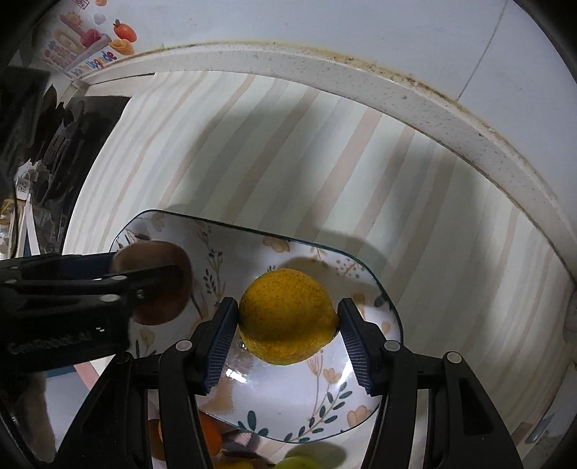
* **distance from camera to the plate:** 145 mm.
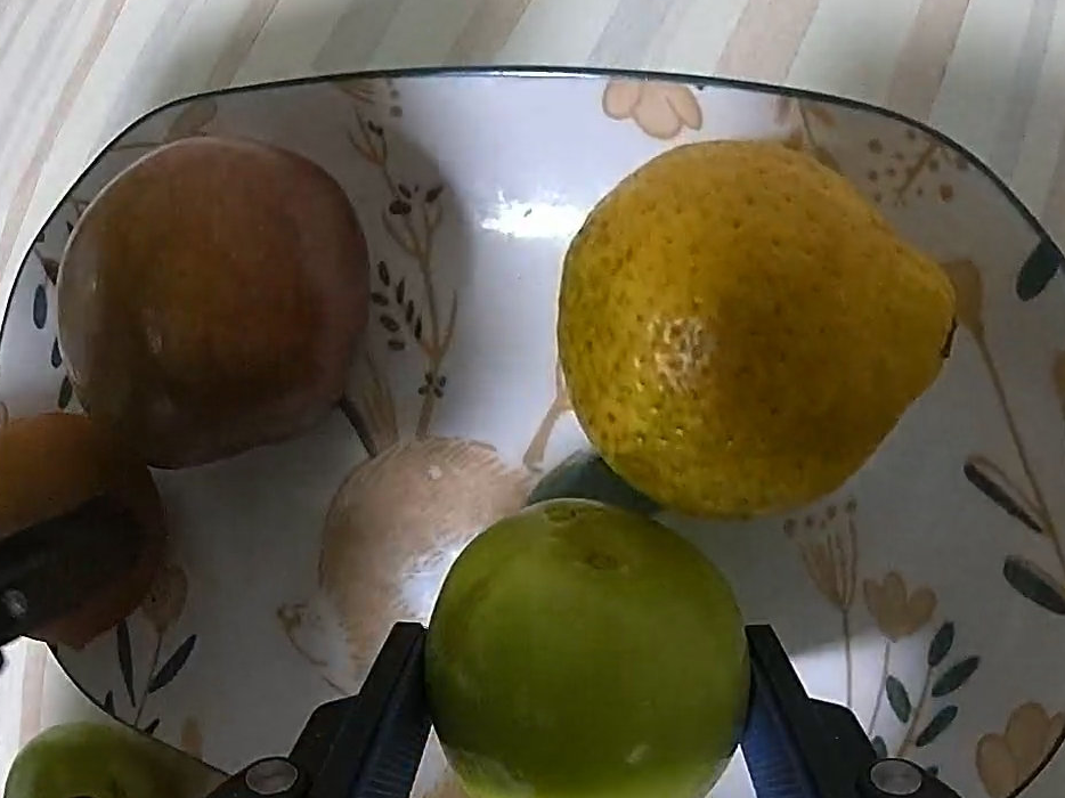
* **distance from camera to the brown pear:** 94 mm.
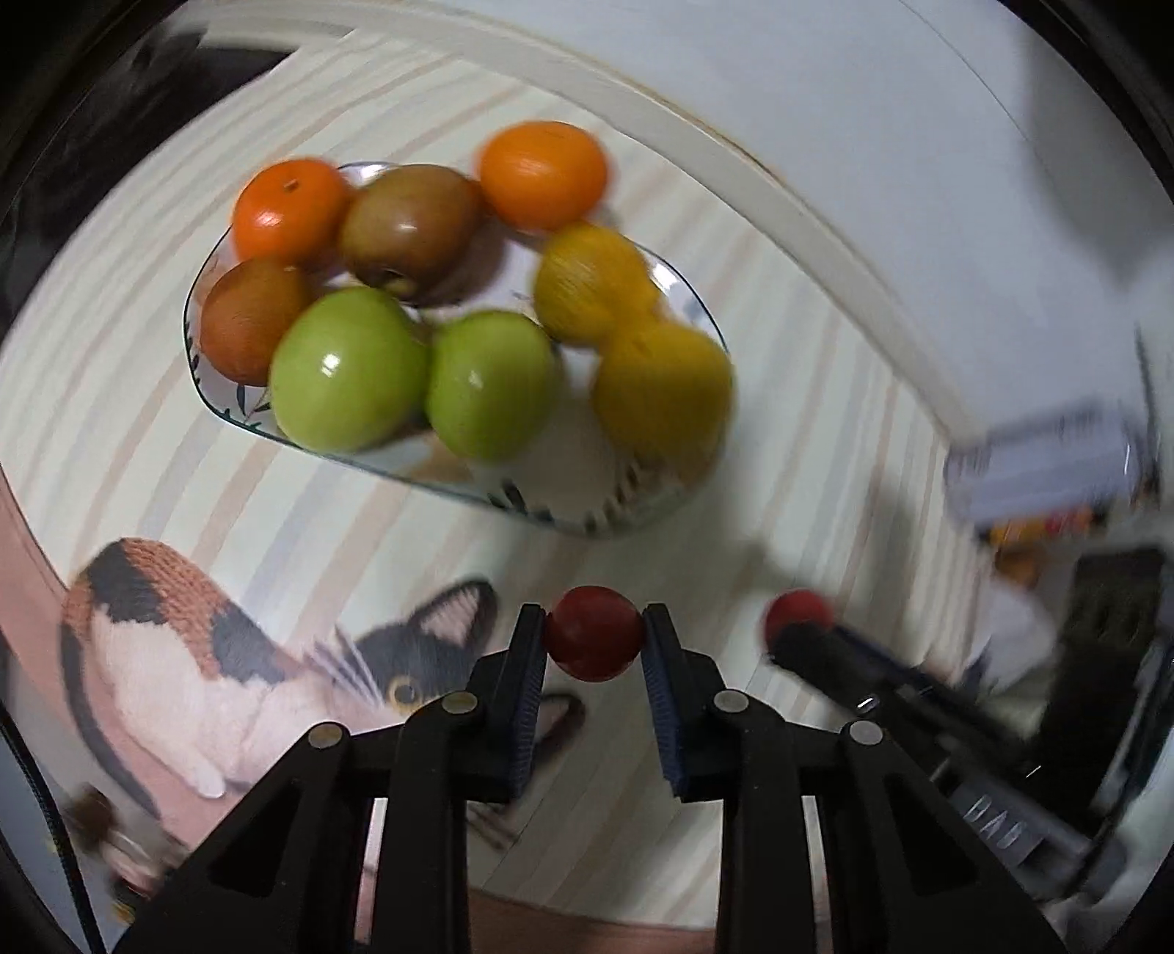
* **distance from camera to the small red tomato:** 112 mm.
